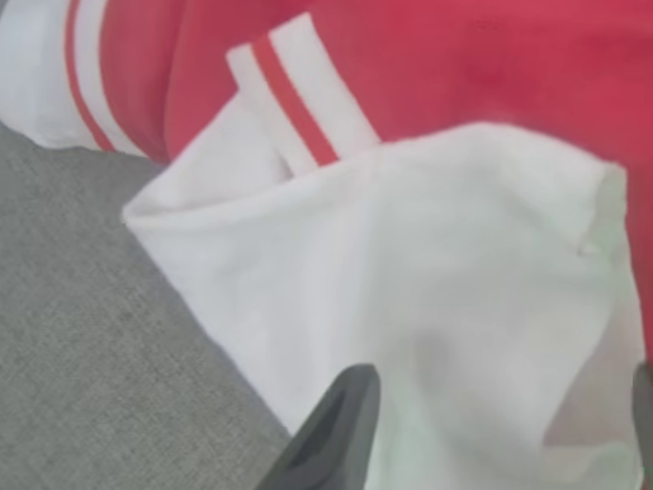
(1) How far off is pixel (536, 291) from whoever took this picture? Round it. Tell me briefly.
Solution: 11 centimetres or so.
(2) Pixel (22, 241) is how far from pixel (440, 392)? Round it. Tell me briefly.
Solution: roughly 14 centimetres
(3) How much is the distance from pixel (528, 234) to pixel (208, 481)? Round it. Tell me briefly.
Solution: Just about 12 centimetres.
